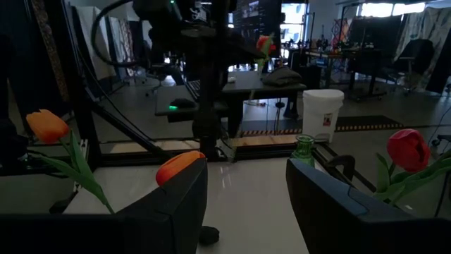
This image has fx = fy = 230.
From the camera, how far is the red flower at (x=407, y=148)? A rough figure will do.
208 mm.
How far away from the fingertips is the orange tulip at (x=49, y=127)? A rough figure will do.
299 mm.
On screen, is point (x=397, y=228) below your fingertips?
Yes.
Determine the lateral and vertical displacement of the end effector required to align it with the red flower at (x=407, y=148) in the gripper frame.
155 mm to the right, 35 mm down.
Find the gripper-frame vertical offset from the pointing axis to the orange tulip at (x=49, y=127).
46 mm down.
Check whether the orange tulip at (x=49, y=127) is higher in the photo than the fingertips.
Yes.
